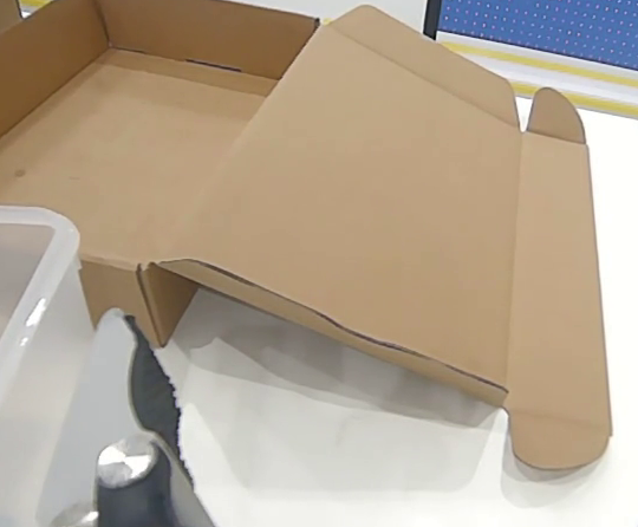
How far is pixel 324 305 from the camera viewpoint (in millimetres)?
304

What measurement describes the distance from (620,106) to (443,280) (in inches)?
85.34

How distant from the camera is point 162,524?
79 millimetres

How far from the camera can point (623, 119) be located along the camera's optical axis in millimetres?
537

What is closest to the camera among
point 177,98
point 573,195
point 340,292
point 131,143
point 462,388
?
point 462,388

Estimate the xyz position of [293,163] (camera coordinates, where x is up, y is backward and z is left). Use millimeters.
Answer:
(63, -373, 15)

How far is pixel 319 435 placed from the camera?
0.30m

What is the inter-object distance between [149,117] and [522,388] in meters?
0.37

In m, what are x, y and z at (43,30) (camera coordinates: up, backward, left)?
(0.187, -0.505, 0.220)

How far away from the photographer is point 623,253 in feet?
1.31

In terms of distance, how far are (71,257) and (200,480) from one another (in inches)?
4.74

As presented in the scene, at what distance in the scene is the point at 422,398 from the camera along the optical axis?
1.035 ft

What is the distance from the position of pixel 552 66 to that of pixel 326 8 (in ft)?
3.18

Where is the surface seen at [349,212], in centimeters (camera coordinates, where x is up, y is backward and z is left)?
(3.1, -35.9, -2.0)

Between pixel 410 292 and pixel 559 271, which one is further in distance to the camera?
pixel 559 271

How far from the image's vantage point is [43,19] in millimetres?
504

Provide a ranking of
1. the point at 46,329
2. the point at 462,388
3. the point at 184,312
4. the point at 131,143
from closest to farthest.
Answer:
1. the point at 46,329
2. the point at 462,388
3. the point at 184,312
4. the point at 131,143

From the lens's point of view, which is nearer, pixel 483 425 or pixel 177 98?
pixel 483 425

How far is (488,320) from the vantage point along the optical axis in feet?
1.11

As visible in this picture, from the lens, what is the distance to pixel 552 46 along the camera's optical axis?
2216 mm

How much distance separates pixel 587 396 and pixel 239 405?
0.652 feet

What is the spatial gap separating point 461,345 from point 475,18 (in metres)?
2.25

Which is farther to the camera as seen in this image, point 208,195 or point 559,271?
point 559,271
